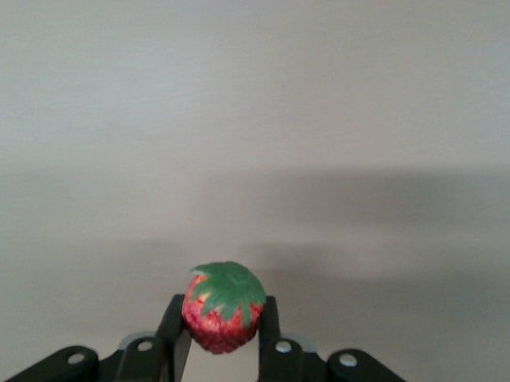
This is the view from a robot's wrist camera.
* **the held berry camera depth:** 131mm
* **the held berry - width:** 29mm
